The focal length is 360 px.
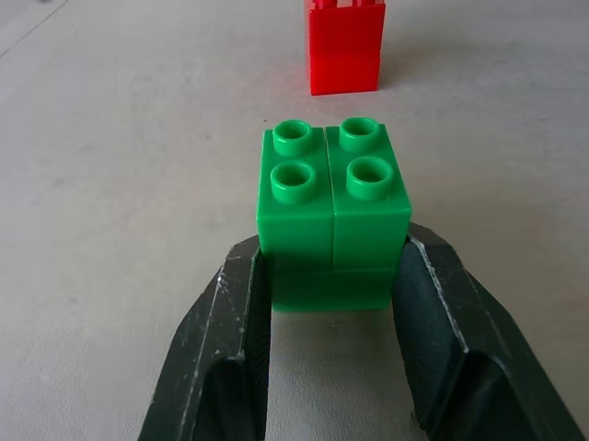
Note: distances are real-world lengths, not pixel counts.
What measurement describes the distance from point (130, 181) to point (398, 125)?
0.343 ft

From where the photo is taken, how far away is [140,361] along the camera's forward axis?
0.290ft

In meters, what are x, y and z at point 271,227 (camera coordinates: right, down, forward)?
(-0.005, 0.001, 0.077)

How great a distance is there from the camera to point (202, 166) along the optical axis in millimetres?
136

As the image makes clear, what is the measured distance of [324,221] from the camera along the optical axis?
0.249 feet

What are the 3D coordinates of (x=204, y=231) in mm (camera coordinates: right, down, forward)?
(-28, 3, 113)

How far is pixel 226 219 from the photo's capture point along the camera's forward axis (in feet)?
0.374

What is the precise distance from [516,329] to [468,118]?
10.9 centimetres

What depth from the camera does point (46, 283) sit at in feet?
0.349

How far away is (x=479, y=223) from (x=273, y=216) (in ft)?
0.202

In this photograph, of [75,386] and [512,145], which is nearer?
[75,386]

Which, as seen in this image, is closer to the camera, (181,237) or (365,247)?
(365,247)

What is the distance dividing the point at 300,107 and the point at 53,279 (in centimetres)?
11.1

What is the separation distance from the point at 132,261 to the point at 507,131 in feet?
0.466

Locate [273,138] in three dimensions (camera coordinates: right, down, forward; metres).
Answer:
(-0.005, -0.020, 0.089)

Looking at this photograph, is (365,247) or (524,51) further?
(524,51)

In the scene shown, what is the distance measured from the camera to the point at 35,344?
94 mm

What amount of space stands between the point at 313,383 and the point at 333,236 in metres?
0.034

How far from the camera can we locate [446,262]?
7.1 centimetres

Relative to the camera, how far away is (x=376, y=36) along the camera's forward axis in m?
0.149

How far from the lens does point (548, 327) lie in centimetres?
8.3

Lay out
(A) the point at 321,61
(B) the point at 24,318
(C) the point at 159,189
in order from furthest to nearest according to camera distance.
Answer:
1. (A) the point at 321,61
2. (C) the point at 159,189
3. (B) the point at 24,318

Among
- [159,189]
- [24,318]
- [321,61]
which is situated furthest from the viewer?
[321,61]
